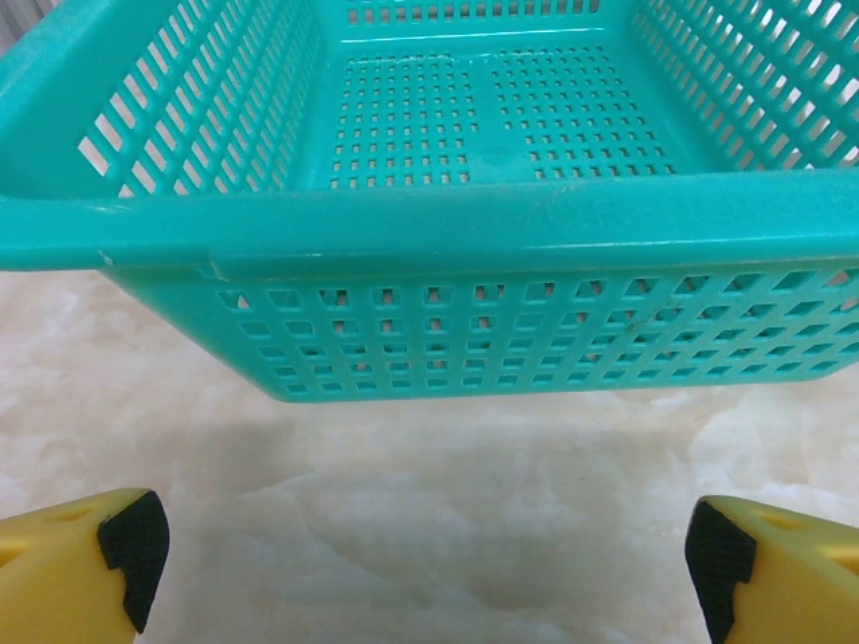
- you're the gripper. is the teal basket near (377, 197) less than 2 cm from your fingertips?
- no
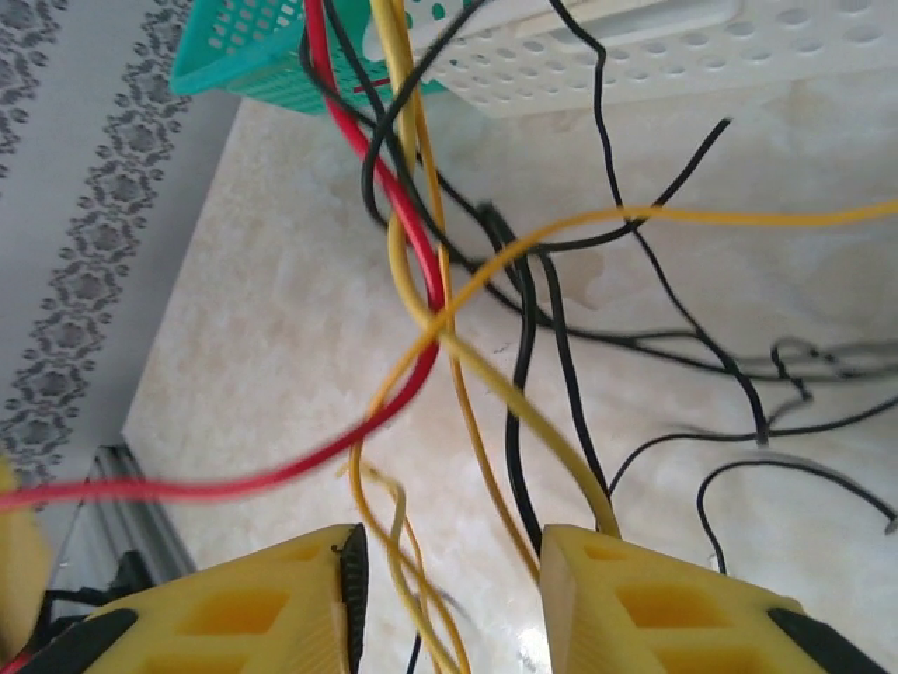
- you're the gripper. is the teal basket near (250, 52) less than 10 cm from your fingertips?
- no
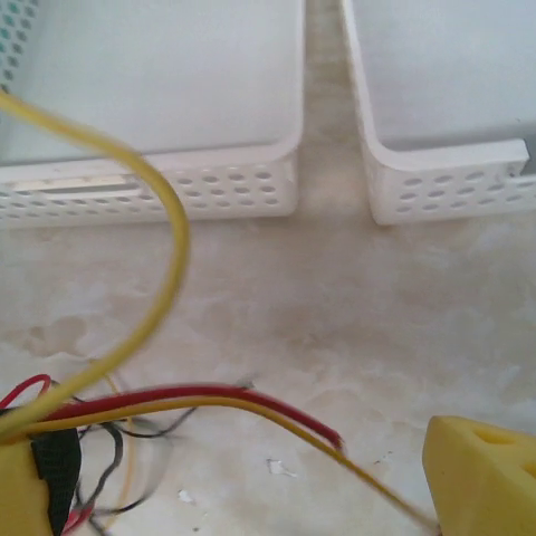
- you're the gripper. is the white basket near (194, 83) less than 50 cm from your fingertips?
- yes
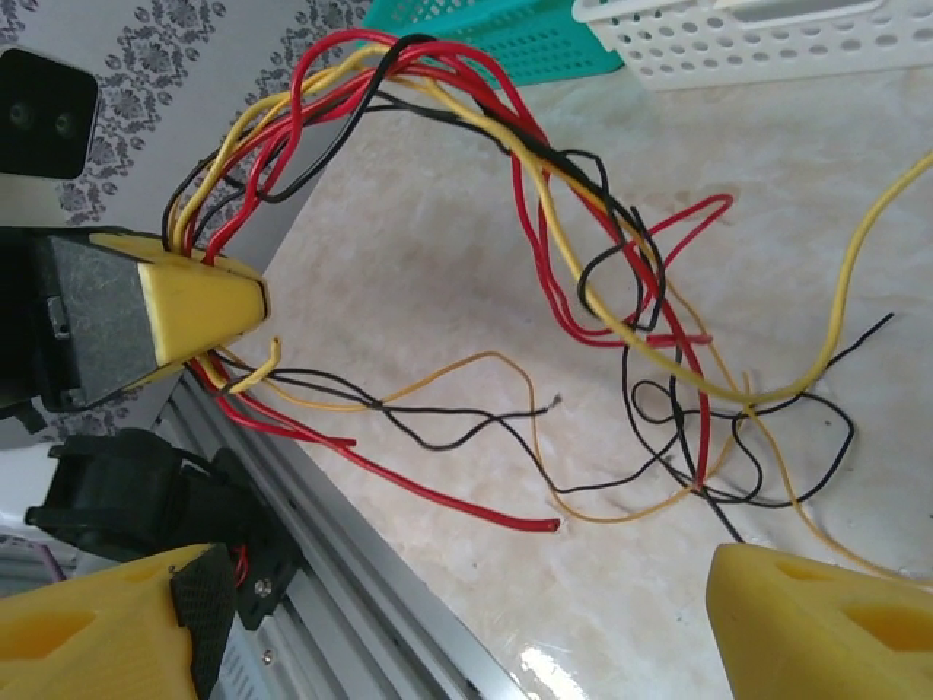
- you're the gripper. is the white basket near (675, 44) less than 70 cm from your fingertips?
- yes
